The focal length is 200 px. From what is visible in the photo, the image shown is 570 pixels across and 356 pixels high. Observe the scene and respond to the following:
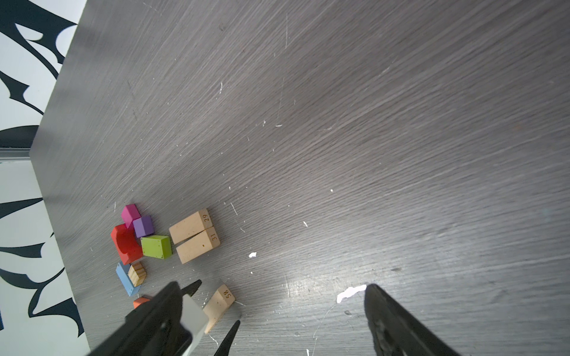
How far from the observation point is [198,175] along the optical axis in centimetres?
27.3

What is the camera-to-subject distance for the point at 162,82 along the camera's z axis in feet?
0.945

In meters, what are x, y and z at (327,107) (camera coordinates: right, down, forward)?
(0.049, -0.061, 0.180)

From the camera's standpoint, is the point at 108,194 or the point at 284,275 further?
the point at 108,194

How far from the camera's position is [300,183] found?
0.201m

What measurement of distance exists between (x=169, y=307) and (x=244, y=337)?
23.1 centimetres

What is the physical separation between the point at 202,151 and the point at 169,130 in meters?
0.071

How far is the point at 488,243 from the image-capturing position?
0.138 metres

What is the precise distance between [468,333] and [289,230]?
0.509 ft

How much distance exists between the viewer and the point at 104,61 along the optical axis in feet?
1.183

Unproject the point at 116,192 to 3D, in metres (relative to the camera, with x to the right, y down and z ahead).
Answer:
(-0.308, 0.026, 0.392)

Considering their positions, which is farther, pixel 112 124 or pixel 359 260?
pixel 112 124

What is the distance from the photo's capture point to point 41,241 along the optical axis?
25.05 inches

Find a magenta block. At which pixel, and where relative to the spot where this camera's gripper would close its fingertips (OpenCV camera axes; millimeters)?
(130, 212), offset (-249, 4, 254)

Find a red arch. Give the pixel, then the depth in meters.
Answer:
[125,243], 0.361 meters

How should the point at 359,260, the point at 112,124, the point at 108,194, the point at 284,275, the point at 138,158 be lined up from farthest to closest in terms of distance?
1. the point at 108,194
2. the point at 112,124
3. the point at 138,158
4. the point at 284,275
5. the point at 359,260

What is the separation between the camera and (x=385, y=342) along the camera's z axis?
0.073 m

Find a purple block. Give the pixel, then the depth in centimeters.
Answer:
(143, 225), 32.9 centimeters

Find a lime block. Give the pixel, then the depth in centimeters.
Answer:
[156,246], 31.6 centimeters

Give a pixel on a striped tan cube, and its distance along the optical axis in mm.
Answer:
(137, 274), 361 mm

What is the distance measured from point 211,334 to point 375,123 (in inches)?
13.45

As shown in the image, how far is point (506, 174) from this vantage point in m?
0.130
